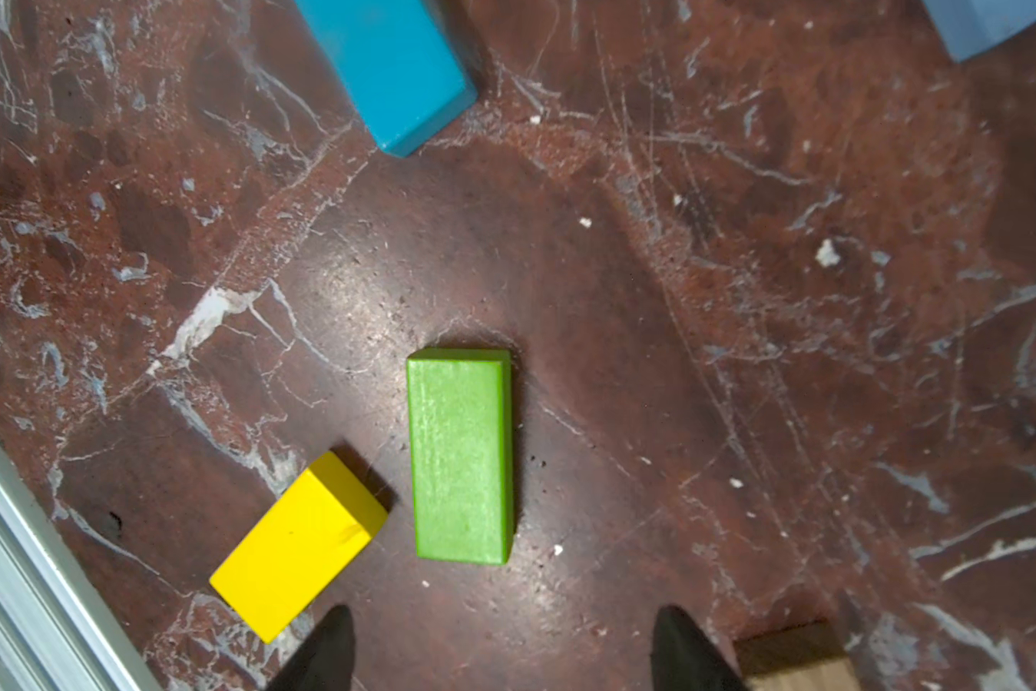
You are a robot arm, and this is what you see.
Input: Say the depth of the green block at pixel [459, 387]. Use centimetres.
Output: 15.0 cm.
Input: How wide does the green block at pixel [459, 387] measure (centimetres)?
Output: 3.0 cm wide.
Input: Quick one: is the yellow block at pixel [326, 515] under 1 cm wide?
Output: no
Input: Roughly how long would you say the yellow block at pixel [326, 515] is (centimetres)?
Output: It comes to about 6.3 cm.
Input: Guess the length of the green block at pixel [459, 387]. Use centimetres.
Output: About 6.1 cm.
